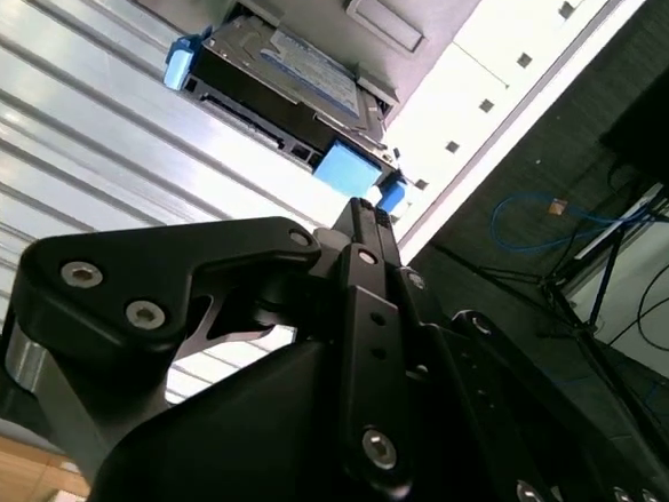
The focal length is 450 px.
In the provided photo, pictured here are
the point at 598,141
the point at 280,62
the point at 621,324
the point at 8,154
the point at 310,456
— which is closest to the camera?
the point at 310,456

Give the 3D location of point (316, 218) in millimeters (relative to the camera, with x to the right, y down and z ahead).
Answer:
(-16, -28, 402)

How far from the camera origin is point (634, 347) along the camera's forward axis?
1.439m

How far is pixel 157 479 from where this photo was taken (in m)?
0.054

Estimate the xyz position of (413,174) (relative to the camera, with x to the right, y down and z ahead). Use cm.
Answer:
(6.6, -6.4, 38.0)

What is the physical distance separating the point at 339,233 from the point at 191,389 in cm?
43.4

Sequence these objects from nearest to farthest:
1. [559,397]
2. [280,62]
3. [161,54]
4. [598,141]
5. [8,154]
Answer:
[559,397] → [280,62] → [161,54] → [8,154] → [598,141]

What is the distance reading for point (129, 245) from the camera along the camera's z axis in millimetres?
85

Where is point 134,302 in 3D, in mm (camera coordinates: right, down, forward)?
(-33, 9, 74)

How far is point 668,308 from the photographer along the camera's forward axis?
136.3 cm

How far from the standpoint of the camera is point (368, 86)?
29.8cm

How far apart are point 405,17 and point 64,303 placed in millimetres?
303

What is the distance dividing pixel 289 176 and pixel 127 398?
0.319 meters

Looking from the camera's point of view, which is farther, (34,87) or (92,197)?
(92,197)

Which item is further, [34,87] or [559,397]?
[34,87]

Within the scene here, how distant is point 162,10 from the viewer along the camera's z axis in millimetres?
308

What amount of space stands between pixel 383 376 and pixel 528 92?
0.334 m

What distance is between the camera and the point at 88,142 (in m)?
0.361

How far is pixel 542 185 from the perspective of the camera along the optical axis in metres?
1.247

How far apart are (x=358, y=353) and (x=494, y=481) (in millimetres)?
29

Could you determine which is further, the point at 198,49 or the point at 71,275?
the point at 198,49

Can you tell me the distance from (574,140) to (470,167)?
97.4cm

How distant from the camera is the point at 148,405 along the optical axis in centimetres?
7.3
